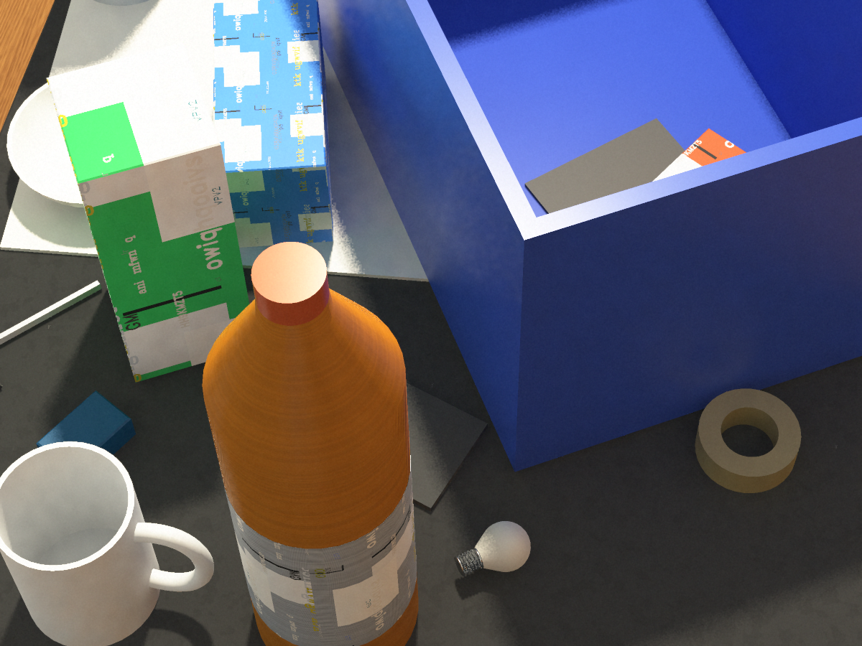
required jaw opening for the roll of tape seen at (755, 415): 56 mm
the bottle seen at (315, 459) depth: 765 mm
